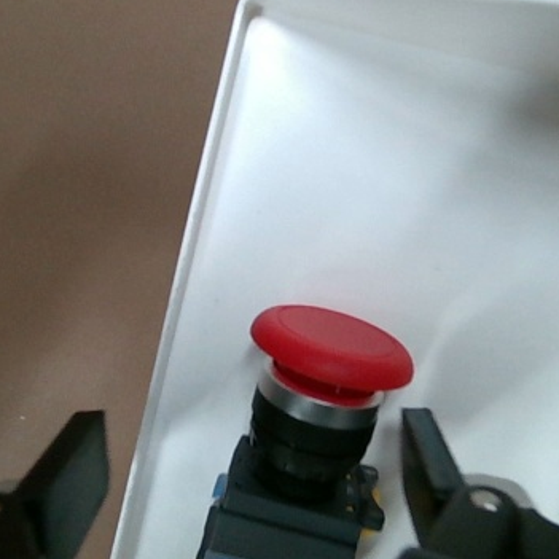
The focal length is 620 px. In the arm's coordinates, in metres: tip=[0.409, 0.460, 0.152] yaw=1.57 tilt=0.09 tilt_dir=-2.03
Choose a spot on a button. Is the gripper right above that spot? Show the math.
Button: at (328, 414)
Spot straight below the gripper: (252, 430)
Gap right in the image ≈ 0.020 m
Gap up in the image ≈ 0.015 m
Image right, in the arm's axes = (cos(yaw), sin(yaw)) = (cos(1.57), sin(1.57)) = (0.001, 1.000)
Image up, in the arm's axes = (-sin(yaw), cos(yaw)) = (-1.000, 0.001)
Move = gap right × image right + gap up × image up = 0.020 × (0.001, 1.000) + 0.015 × (-1.000, 0.001) = (-0.015, 0.020) m
Goal = tip + move = (0.409, 0.460) + (-0.015, 0.020) = (0.394, 0.480) m
Length of the move = √((-0.015)² + 0.020²) = 0.025 m
Lined up (within 0.02 m)? 0.025 ≥ 0.02, so no
